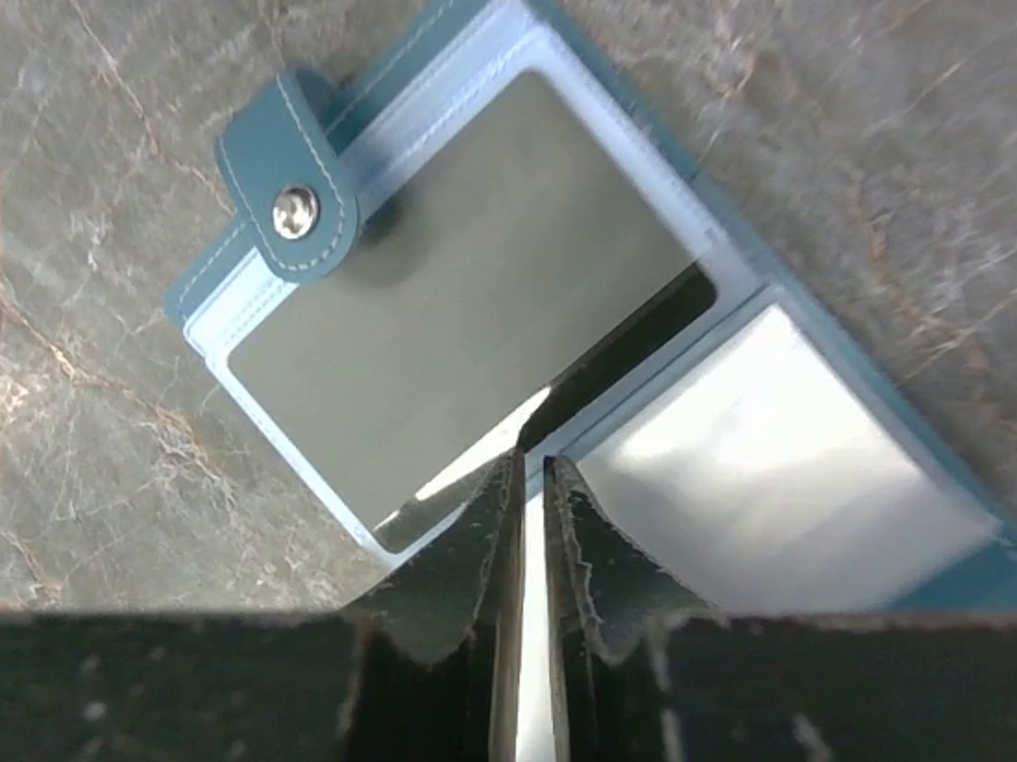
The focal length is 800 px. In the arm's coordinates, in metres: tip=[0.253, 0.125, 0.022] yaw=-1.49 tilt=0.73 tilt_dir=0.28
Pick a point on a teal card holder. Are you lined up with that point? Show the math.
Teal card holder: pixel (472, 195)
Where the gripper would land if it went straight down: (550, 446)
Gap right in the image ≈ -0.012 m
Gap up in the image ≈ 0.051 m
Image right, in the arm's axes = (cos(yaw), sin(yaw)) = (cos(-1.49), sin(-1.49)) = (0.081, -0.997)
Image up, in the arm's axes = (-sin(yaw), cos(yaw)) = (0.997, 0.081)
Move = gap right × image right + gap up × image up = -0.012 × (0.081, -0.997) + 0.051 × (0.997, 0.081) = (0.050, 0.016) m
New position = tip + move = (0.253, 0.125) + (0.050, 0.016) = (0.303, 0.141) m
Distance to move = √(0.050² + 0.016²) = 0.052 m
Lined up (within 0.02 m)? 0.052 ≥ 0.02, so no
